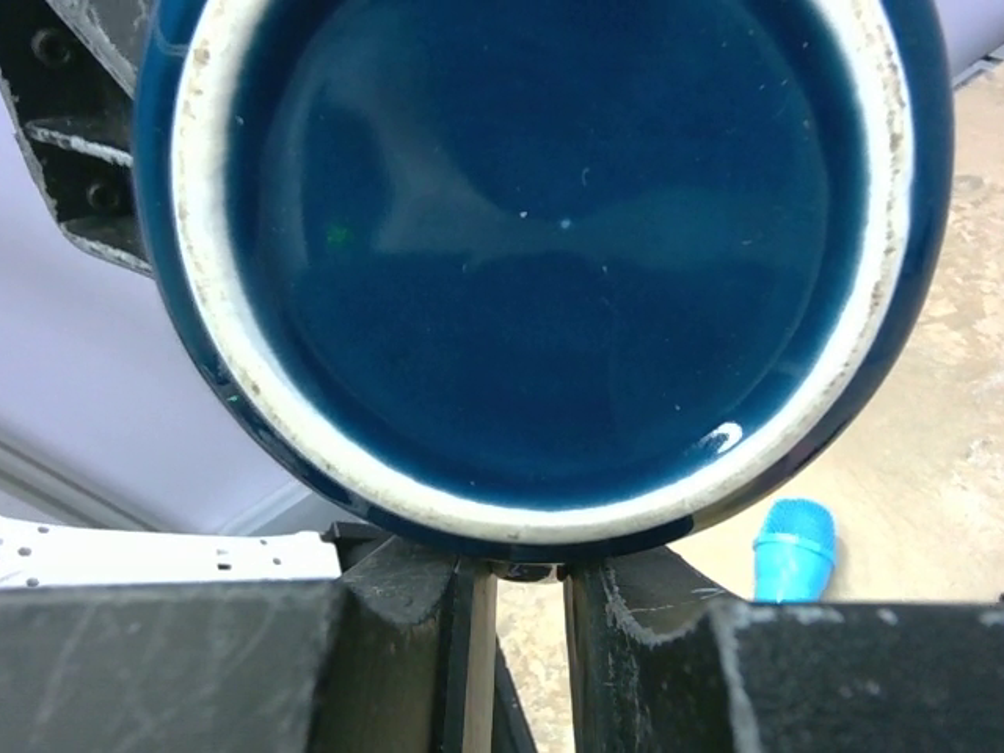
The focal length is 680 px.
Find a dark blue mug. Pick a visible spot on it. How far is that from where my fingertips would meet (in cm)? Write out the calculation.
Where the fingertips would meet: at (529, 506), depth ≈ 14.8 cm
Dark blue mug: at (542, 226), depth ≈ 8.7 cm
Ahead = object depth - fingertip depth = 8.7 - 14.8 = -6.1 cm
Right of the fingertips ≈ 0.2 cm
Down from the fingertips ≈ -4.7 cm
Total distance = sqrt(ahead^2 + right^2 + down^2) = sqrt((-6.1)^2 + 0.2^2 + (-4.7)^2) = 7.7 cm
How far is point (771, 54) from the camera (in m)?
0.073
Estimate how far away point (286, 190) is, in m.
0.080
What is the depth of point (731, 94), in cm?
7.7
